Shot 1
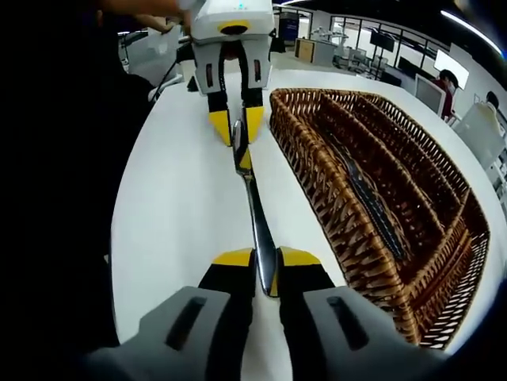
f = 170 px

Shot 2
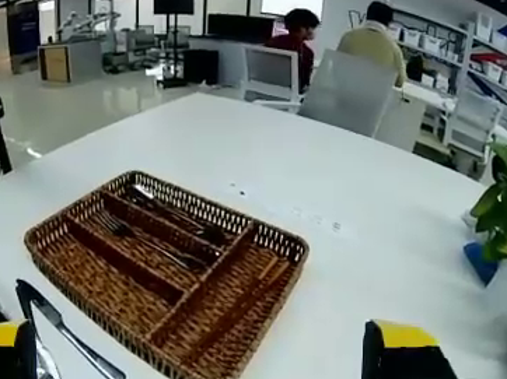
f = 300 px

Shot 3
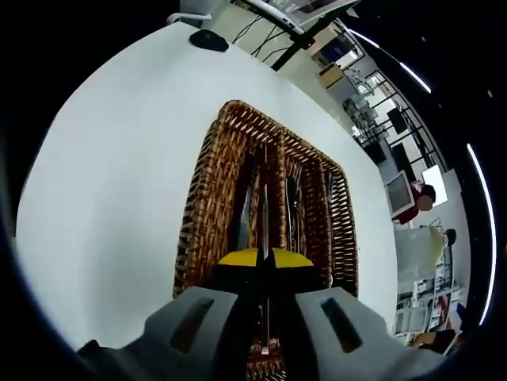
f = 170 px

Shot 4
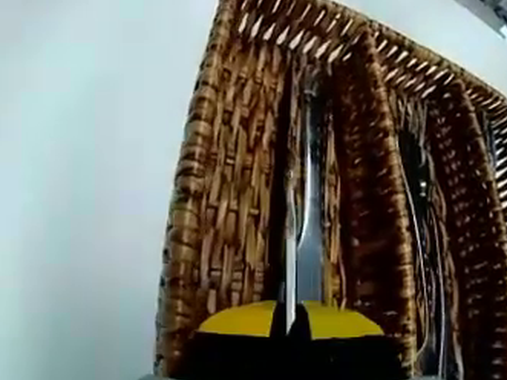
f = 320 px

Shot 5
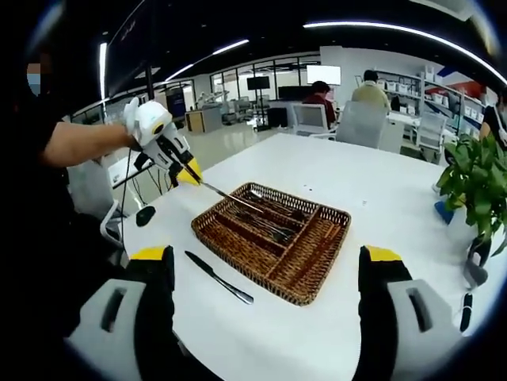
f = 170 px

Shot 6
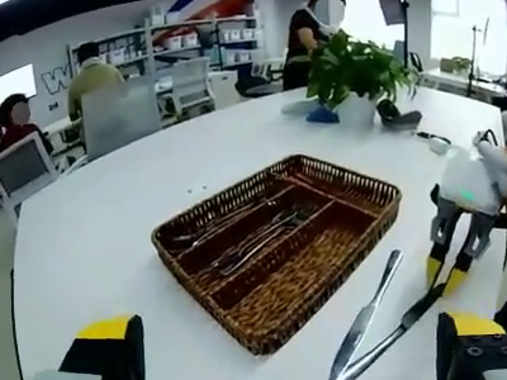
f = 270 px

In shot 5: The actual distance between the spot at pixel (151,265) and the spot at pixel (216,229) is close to 16.0 inches.
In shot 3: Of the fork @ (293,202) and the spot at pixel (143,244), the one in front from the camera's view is the spot at pixel (143,244).
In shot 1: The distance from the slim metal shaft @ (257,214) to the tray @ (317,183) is 2.3 inches.
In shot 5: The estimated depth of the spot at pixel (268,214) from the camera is 18.0 inches.
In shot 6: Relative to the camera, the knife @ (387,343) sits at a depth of 9.4 inches.
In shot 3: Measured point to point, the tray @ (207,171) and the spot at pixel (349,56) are 258.3 inches apart.
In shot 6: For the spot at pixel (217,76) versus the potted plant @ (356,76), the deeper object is the spot at pixel (217,76).
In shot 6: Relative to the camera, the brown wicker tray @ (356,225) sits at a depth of 15.7 inches.
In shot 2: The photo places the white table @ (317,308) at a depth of 15.5 inches.
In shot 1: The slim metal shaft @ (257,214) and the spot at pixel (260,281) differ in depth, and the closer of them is the spot at pixel (260,281).
